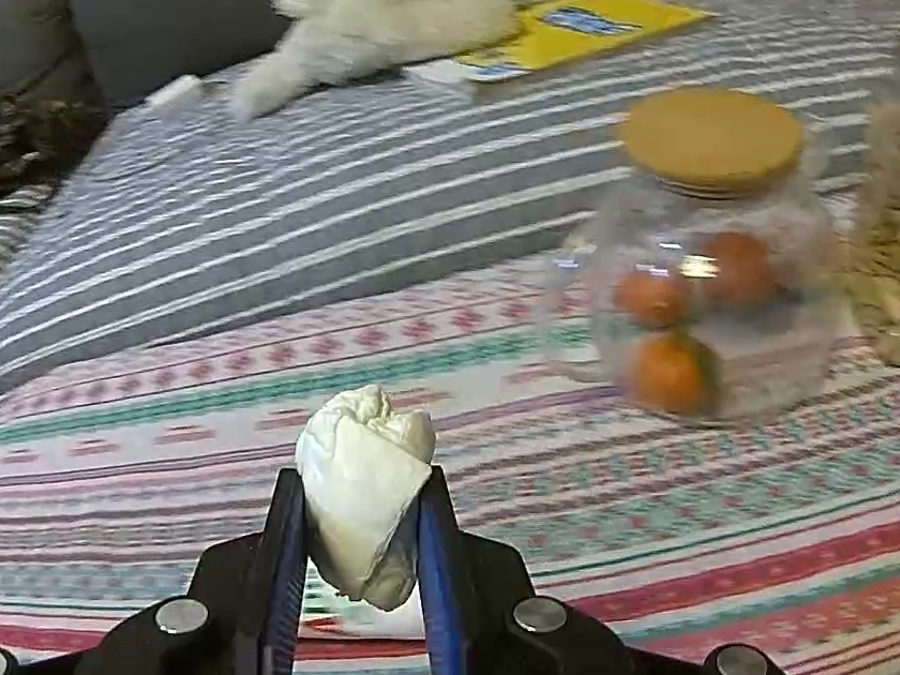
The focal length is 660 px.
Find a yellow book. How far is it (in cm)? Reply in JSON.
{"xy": [567, 29], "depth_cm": 53.3}
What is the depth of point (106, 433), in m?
0.410
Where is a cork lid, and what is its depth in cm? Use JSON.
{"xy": [704, 140], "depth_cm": 23.9}
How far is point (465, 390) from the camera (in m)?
0.348
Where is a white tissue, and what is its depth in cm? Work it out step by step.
Pixel: (364, 460)
Edges: (304, 486), (413, 501)
Apparent size = √((413 - 304)² + (501 - 486)²) = 110 px
Physical size ≈ 1.9 cm
Distance from the camera = focal length · physical size / apparent size = 660 · 1.9 / 110 = 11.4 cm
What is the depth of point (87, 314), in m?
0.485
